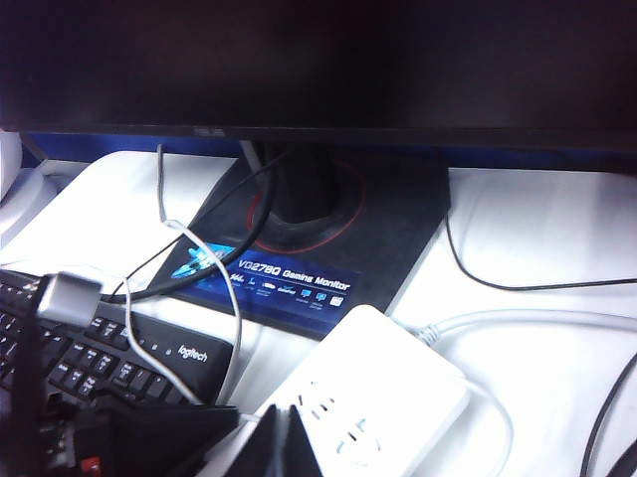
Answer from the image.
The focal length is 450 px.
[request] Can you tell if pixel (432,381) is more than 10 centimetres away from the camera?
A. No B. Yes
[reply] B
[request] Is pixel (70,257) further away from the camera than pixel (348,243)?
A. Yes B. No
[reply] A
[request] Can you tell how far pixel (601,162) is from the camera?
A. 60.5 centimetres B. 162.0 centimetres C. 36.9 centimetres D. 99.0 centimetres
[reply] C
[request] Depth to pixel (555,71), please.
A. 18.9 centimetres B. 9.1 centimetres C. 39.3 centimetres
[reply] A
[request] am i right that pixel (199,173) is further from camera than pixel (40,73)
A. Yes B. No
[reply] A
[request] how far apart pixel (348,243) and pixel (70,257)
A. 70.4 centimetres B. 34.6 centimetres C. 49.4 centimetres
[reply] B
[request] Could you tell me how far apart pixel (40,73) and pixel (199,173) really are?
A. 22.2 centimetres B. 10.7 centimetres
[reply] A
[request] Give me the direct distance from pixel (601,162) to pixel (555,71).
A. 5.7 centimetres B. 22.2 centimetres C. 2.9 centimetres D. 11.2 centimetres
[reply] B
